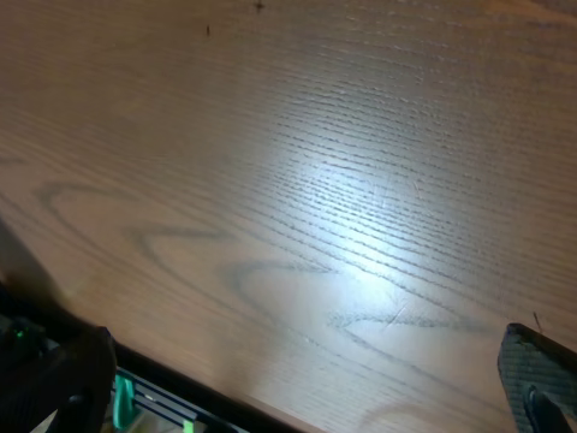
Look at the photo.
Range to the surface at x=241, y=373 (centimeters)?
38.4cm
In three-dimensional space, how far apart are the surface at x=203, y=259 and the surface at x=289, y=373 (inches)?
5.1in
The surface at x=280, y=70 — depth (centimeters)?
23.5cm
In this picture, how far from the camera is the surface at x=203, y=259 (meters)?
0.333m
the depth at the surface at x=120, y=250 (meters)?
0.373m
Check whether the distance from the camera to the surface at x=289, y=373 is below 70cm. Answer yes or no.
yes
